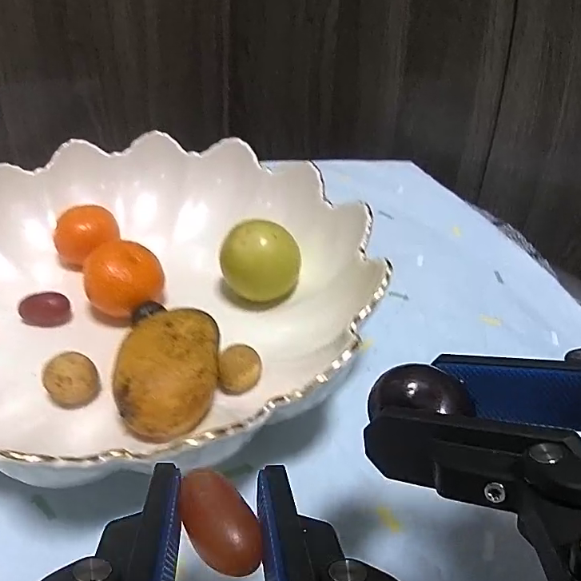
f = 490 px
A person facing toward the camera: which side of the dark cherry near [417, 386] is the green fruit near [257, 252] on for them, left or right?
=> Right
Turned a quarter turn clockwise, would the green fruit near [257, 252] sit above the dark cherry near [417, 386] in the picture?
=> Yes
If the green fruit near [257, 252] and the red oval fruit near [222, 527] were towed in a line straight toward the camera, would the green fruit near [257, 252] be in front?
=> No
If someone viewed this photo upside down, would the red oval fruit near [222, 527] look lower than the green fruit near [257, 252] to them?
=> No
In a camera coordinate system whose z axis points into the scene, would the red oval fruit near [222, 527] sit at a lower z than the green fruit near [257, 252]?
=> Yes
